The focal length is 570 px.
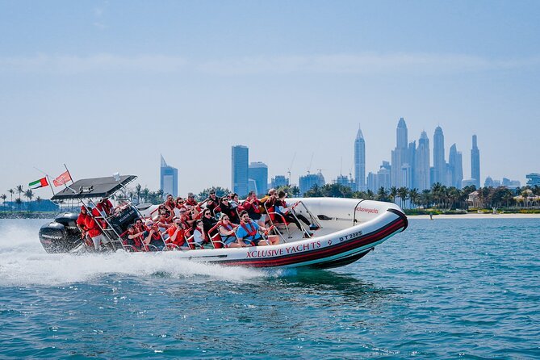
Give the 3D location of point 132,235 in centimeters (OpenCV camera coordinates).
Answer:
(-336, 135, 1390)

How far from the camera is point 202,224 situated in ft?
44.2

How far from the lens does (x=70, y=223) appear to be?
14891 mm

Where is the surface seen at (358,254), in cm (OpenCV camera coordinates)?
(193, 162, 1232)

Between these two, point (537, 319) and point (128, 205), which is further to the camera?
point (128, 205)

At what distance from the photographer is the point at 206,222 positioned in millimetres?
13766

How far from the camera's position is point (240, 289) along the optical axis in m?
11.3

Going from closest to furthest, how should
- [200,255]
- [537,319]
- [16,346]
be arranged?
1. [16,346]
2. [537,319]
3. [200,255]

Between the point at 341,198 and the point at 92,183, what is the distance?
6.46 meters

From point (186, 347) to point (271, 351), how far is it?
3.66ft

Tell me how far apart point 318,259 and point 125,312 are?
14.6 feet

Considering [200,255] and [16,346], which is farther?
[200,255]

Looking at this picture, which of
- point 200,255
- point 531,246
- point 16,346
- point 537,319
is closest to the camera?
point 16,346

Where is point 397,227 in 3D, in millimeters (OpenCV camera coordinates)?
(2670, 989, 11891)

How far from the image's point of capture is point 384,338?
7.71 meters

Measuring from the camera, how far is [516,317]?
8.88 m

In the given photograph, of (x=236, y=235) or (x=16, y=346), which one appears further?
(x=236, y=235)

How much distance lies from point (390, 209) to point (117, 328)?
21.3 ft

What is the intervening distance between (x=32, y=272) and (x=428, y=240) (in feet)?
79.2

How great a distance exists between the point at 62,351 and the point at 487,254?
16605mm

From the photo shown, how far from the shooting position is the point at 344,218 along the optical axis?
14258 mm

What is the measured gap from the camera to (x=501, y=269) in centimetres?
1535

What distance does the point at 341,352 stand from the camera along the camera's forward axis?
23.3 feet
